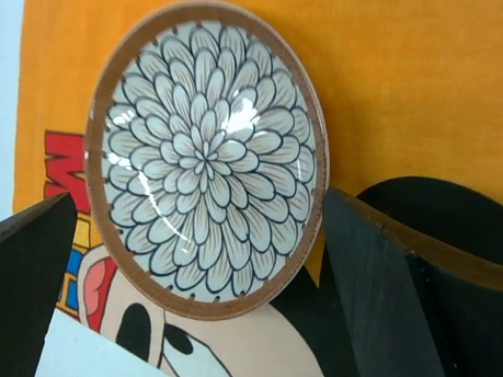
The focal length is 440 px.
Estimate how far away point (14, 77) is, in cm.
48.5
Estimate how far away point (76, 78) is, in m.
0.412
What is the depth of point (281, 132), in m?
0.268
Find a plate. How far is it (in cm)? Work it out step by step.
Pixel: (206, 159)
Endpoints: (206, 1), (206, 319)
Apparent span = 319 - 1 = 318 px
Physical span ≈ 20.2 cm
Depth = focal length * physical span / apparent span = 440 * 20.2 / 318 = 27.9 cm
